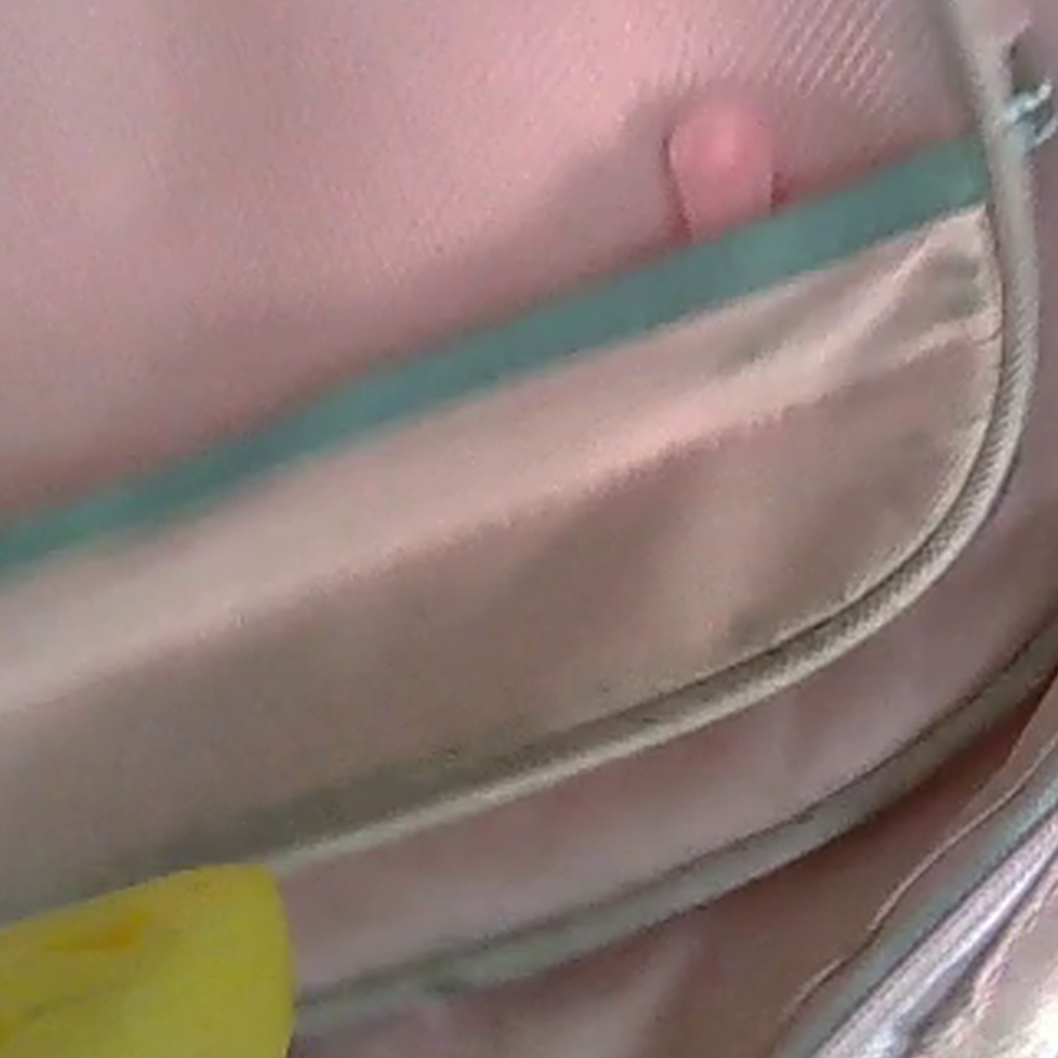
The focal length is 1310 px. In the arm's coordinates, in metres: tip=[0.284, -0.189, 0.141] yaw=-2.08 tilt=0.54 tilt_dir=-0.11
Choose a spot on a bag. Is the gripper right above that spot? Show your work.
Bag: at (512, 308)
Spot straight below the gripper: (868, 739)
Error right in the image ≈ -0.046 m
Error up in the image ≈ 0.058 m
Image right, in the arm's axes = (cos(yaw), sin(yaw)) = (cos(-2.08), sin(-2.08)) = (-0.487, -0.873)
Image up, in the arm's axes = (-sin(yaw), cos(yaw)) = (0.873, -0.487)
Move = error right · image right + error up · image up = -0.046 · (-0.487, -0.873) + 0.058 · (0.873, -0.487) = (0.073, 0.012) m
New position = tip + move = (0.284, -0.189) + (0.073, 0.012) = (0.357, -0.177) m
Distance to move = √(0.073² + 0.012²) = 0.074 m
Lined up (within 0.02 m)? 0.074 ≥ 0.02, so no
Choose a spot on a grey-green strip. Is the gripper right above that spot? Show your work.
Grey-green strip: at (937, 182)
Spot straight below the gripper: (868, 739)
Error right in the image ≈ 0.011 m
Error up in the image ≈ 0.071 m
Image right, in the arm's axes = (cos(yaw), sin(yaw)) = (cos(-2.08), sin(-2.08)) = (-0.487, -0.873)
Image up, in the arm's axes = (-sin(yaw), cos(yaw)) = (0.873, -0.487)
Move = error right · image right + error up · image up = 0.011 · (-0.487, -0.873) + 0.071 · (0.873, -0.487) = (0.057, -0.044) m
New position = tip + move = (0.284, -0.189) + (0.057, -0.044) = (0.341, -0.233) m
Distance to move = √(0.057² + (-0.044)²) = 0.072 m
Lined up (within 0.02 m)? 0.072 ≥ 0.02, so no
